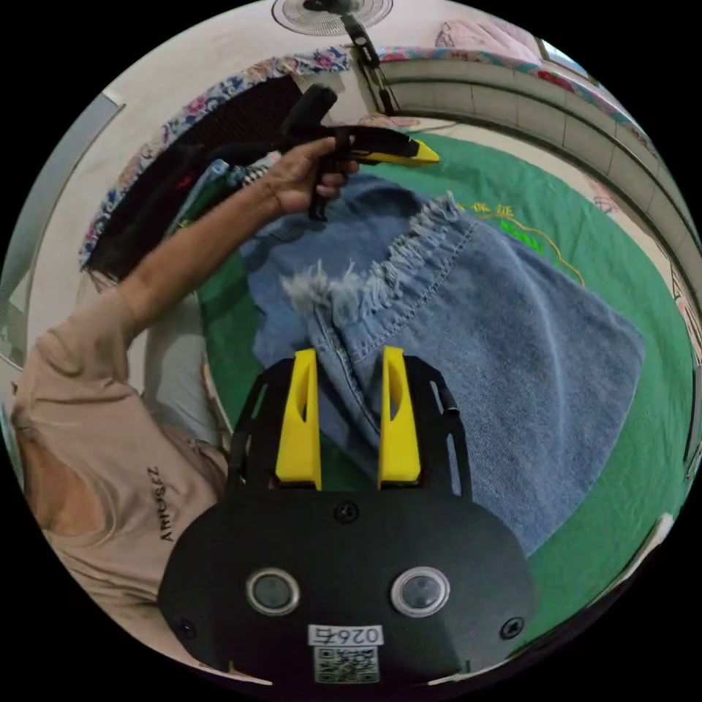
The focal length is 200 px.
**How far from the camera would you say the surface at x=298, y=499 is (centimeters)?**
Approximately 4.7 cm.

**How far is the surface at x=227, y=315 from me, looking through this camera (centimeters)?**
Approximately 36.4 cm.

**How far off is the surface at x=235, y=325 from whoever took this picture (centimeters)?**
34.4 cm.

